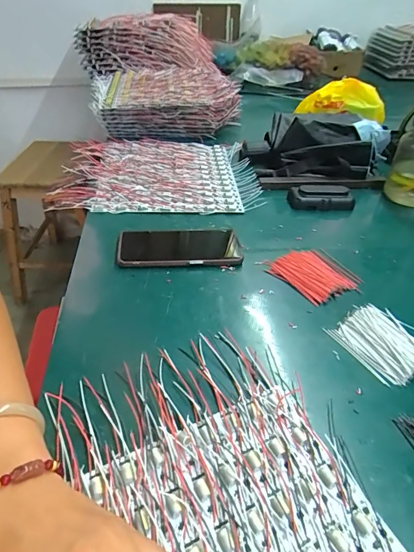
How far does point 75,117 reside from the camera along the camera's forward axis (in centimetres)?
125.1

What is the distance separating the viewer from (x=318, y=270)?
0.459 meters

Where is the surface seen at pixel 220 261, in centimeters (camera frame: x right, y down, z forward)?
(1.8, -1.9, 47.7)

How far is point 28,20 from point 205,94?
29.39 inches

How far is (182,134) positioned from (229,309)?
0.544 meters

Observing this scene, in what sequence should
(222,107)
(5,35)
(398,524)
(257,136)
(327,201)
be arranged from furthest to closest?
1. (5,35)
2. (257,136)
3. (222,107)
4. (327,201)
5. (398,524)

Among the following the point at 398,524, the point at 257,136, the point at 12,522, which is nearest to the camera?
the point at 12,522

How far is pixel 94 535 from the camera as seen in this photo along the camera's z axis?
0.185 meters

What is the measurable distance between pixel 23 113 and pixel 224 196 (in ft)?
3.704

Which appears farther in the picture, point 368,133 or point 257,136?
point 257,136

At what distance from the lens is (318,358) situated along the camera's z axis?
367mm

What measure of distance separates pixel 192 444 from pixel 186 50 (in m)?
1.106

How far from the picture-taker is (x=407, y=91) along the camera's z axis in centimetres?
113.4

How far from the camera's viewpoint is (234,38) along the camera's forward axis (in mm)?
1336

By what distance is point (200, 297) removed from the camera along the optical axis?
1.438 ft

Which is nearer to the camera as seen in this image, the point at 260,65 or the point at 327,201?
the point at 327,201

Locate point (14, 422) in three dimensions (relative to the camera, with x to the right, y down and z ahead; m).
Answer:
(-0.129, 0.098, 0.243)

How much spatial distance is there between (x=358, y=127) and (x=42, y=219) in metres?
1.403

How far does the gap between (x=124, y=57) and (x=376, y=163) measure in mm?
814

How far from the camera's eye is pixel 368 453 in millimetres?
299

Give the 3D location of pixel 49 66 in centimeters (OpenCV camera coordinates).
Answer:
(-52.2, -69.3, 120.2)

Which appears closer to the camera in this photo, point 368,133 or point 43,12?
point 368,133

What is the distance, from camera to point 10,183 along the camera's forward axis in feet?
3.638
